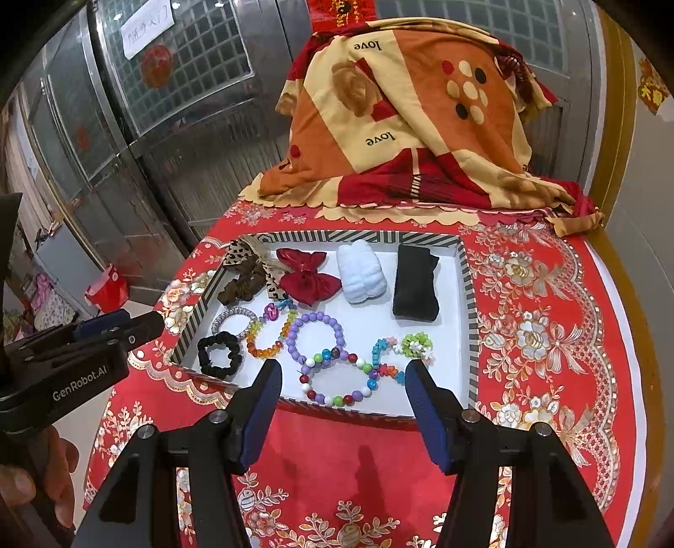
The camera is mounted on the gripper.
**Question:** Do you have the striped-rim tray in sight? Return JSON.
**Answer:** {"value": true}

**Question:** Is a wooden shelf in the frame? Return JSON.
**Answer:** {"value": false}

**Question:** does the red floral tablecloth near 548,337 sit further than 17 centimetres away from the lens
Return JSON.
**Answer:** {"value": true}

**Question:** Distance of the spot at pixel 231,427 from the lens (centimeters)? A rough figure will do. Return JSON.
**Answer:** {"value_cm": 7}

